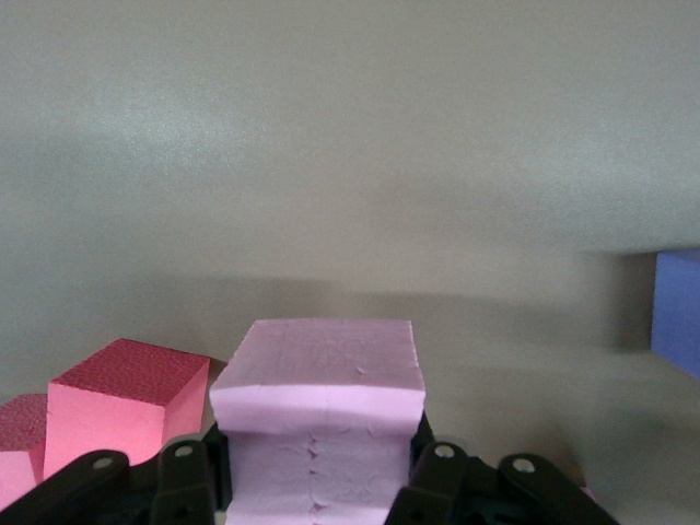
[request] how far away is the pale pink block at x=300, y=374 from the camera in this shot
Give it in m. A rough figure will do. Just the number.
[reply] 0.13
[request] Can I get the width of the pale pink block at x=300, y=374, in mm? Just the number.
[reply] 61
